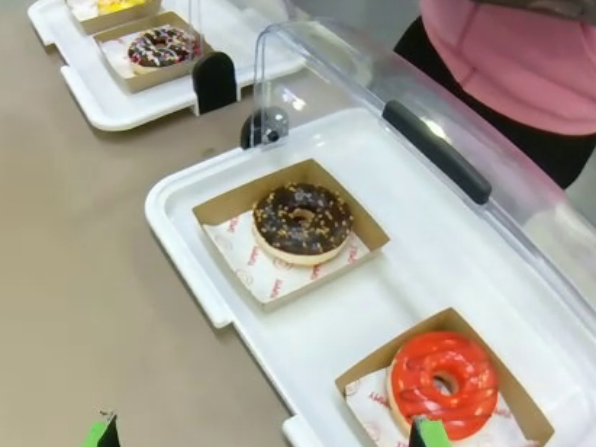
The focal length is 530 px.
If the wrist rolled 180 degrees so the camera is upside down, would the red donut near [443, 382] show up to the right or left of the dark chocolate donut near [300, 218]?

left

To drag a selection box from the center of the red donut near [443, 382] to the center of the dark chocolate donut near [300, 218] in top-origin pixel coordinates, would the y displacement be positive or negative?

negative

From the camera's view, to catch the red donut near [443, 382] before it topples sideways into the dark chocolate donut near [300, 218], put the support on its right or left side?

left

